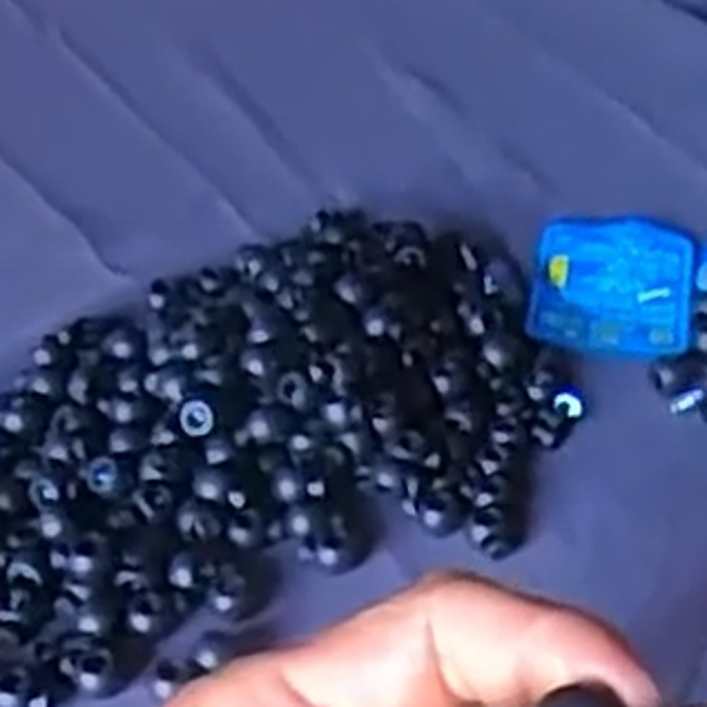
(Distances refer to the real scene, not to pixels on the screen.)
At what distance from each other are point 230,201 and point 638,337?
20.3 centimetres

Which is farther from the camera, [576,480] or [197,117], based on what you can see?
[197,117]

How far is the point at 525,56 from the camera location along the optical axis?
83.0 centimetres

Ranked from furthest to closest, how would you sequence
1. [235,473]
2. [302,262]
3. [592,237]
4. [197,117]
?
1. [197,117]
2. [592,237]
3. [302,262]
4. [235,473]

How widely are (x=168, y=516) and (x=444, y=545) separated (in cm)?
9.3

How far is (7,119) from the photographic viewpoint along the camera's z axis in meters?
0.787

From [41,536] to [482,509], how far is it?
14.7 centimetres

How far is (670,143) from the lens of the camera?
0.760 metres

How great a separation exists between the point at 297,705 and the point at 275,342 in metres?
0.352

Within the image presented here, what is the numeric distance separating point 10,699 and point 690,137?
0.438 meters

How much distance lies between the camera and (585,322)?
63.7cm

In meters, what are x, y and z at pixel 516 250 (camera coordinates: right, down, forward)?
(0.070, -0.044, 0.689)

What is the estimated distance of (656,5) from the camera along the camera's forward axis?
0.885m

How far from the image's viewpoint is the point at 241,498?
1.775 ft

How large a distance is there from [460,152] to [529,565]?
27.5 centimetres

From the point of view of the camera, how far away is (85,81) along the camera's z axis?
81.4 centimetres

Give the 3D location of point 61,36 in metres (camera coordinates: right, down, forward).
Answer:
(-0.147, -0.160, 0.854)

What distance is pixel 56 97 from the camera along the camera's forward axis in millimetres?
801

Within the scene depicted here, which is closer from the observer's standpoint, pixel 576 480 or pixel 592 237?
pixel 576 480

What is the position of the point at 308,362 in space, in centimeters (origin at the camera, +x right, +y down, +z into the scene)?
(-1.5, 0.3, 56.6)

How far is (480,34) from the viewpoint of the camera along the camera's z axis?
846 millimetres

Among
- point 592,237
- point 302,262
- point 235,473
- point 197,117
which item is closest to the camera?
point 235,473
